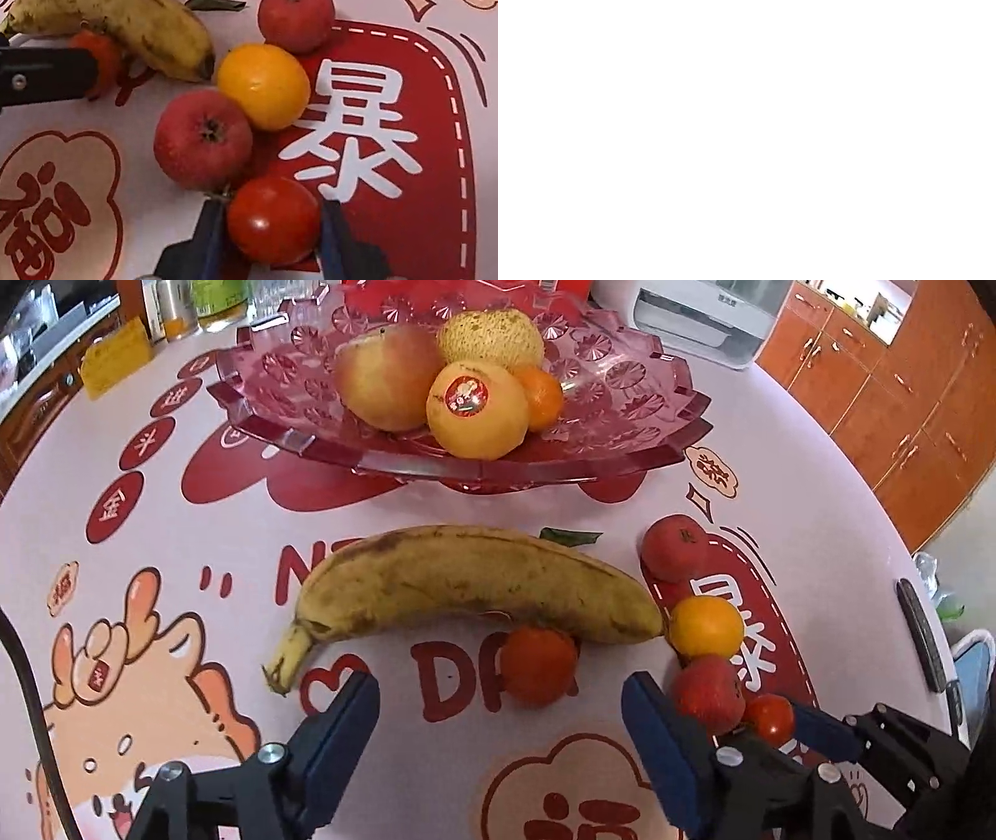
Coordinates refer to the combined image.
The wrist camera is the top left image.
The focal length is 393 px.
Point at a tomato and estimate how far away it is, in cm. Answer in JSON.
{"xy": [273, 220], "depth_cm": 10.6}
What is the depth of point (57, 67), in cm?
11.9
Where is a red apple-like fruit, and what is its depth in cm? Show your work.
Position in the image: (202, 146)
Endpoints: (161, 113), (244, 169)
Apparent size = √((244 − 161)² + (169 − 113)²) = 100 px
Real size ≈ 3.4 cm
Distance = focal length × real size / apparent size = 393 × 3.4 / 100 = 13.4 cm
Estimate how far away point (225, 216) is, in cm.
11.1
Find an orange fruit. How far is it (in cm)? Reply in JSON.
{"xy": [263, 85], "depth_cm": 13.8}
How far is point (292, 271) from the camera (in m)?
0.121
